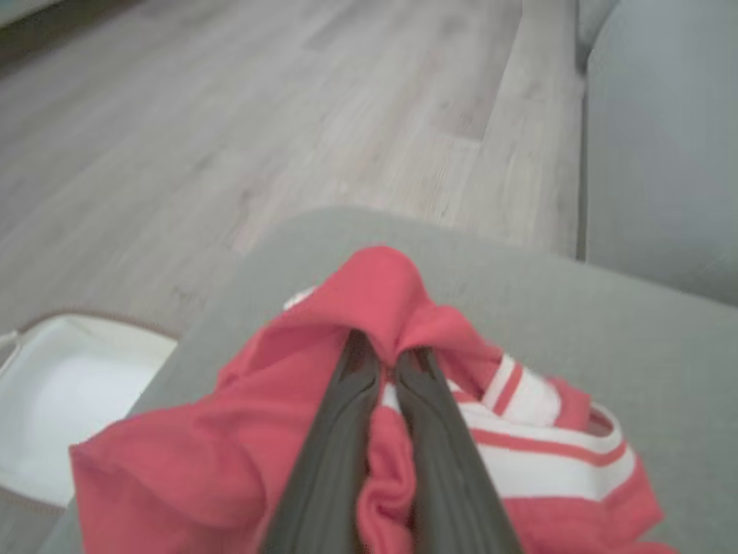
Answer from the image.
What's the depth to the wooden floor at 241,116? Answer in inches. 46 inches
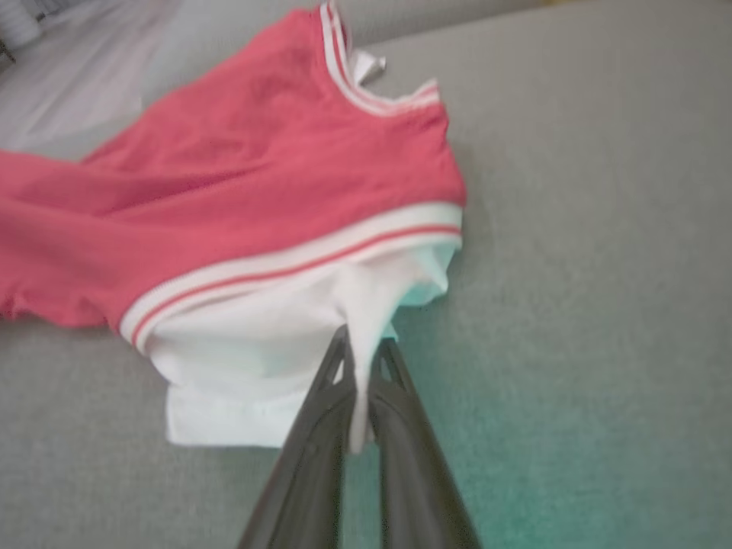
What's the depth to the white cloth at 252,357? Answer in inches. 5 inches
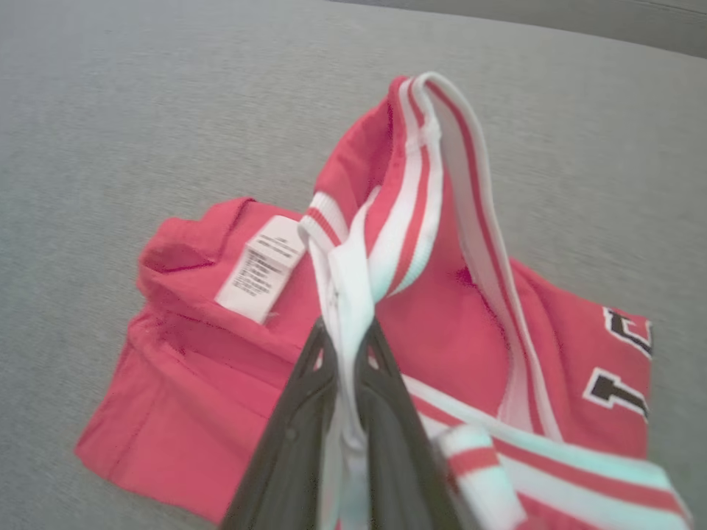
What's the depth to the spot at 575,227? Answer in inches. 8 inches
